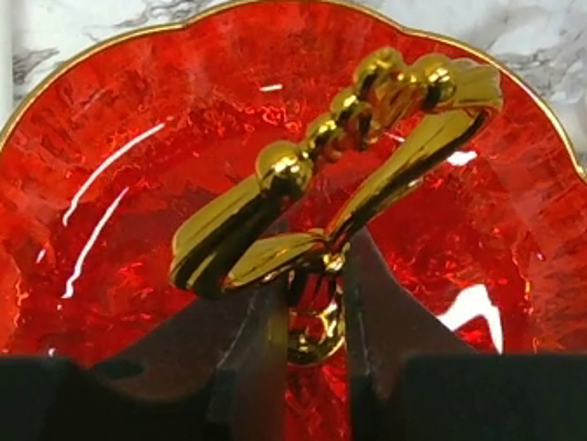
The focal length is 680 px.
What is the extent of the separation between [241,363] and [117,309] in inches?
3.77

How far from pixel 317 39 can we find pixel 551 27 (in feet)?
1.169

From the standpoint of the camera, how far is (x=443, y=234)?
170mm

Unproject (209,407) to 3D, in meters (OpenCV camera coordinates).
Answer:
(-0.008, 0.017, 0.066)

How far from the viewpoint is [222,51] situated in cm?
18.1

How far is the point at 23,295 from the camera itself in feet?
0.545

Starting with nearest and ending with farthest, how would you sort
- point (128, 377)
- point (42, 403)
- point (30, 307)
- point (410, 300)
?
point (42, 403)
point (128, 377)
point (410, 300)
point (30, 307)

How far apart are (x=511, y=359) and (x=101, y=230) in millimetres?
150

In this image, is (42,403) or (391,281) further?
(391,281)

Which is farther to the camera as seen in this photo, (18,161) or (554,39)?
(554,39)

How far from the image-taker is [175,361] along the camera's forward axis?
3.15 inches

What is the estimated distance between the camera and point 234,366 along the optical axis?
7.9cm

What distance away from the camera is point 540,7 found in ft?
1.565

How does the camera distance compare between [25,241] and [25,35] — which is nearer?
[25,241]

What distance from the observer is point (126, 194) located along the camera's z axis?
17.4cm

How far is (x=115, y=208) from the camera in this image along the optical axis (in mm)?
174

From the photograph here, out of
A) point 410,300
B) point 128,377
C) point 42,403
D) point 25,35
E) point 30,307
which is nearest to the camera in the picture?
point 42,403

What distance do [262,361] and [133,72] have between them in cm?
10.5

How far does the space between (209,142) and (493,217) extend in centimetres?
7.5

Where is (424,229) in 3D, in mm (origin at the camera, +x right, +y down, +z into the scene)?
(33, 2, 171)

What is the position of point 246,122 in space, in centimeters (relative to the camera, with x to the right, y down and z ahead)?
(-1.2, -2.6, 18.2)

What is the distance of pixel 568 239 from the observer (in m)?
0.162
